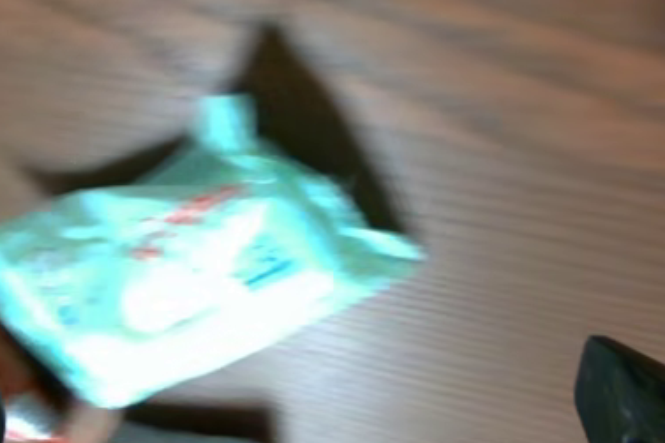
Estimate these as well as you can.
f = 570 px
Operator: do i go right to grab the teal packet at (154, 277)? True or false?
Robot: False.
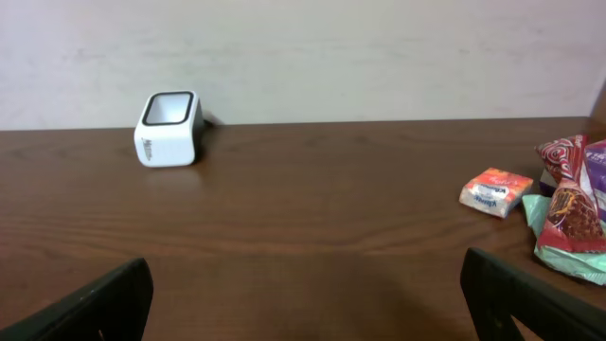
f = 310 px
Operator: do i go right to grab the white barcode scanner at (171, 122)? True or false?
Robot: False.
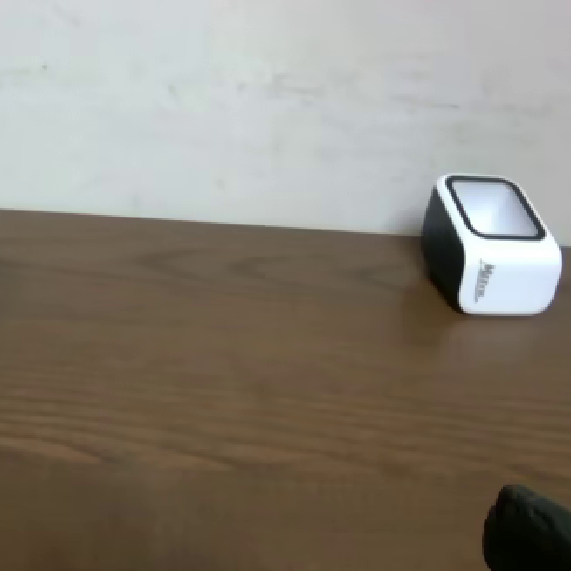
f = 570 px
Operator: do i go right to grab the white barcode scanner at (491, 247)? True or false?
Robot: True.
